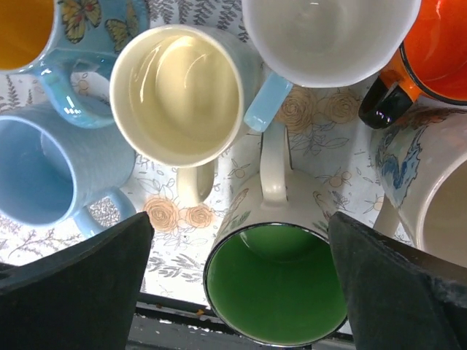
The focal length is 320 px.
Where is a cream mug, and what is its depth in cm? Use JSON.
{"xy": [187, 73], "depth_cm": 27.6}
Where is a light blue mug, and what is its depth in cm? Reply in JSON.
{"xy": [49, 165], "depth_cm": 31.6}
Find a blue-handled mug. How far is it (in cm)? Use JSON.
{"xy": [30, 49], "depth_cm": 22.0}
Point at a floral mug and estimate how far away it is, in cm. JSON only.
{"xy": [271, 282], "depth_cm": 27.3}
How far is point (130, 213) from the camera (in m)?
0.303
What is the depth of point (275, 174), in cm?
20.0
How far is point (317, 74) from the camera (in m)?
0.163
